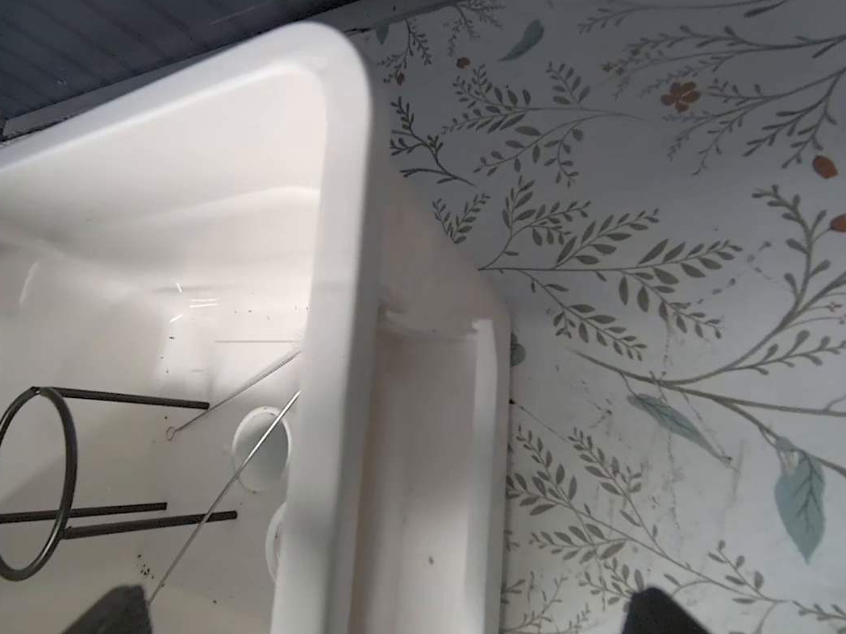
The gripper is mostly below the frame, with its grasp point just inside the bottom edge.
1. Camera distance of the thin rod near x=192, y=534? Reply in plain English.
Roughly 36 cm from the viewpoint.
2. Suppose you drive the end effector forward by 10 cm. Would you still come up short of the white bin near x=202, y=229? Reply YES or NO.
YES
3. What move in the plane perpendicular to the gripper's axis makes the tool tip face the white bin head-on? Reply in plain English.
8 cm left and 0 cm up in the tool frame.
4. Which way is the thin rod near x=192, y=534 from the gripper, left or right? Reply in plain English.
My answer: left.
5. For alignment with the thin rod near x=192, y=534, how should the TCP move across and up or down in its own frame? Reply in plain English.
To center the thin rod near x=192, y=534 on the tool axis, the gripper moves 13 cm left and 20 cm down.
